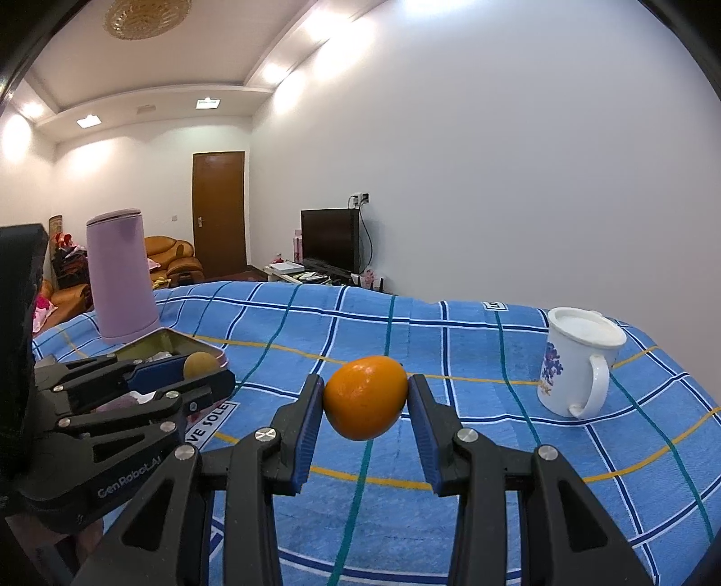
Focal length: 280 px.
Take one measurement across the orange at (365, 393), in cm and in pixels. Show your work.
Real size ≈ 3.5 cm
Endpoints: (365, 357), (365, 440)
Size in pixels = 440 - 357 = 83 px
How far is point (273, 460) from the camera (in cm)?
6.8
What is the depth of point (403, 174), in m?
1.513
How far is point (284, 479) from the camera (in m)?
0.062
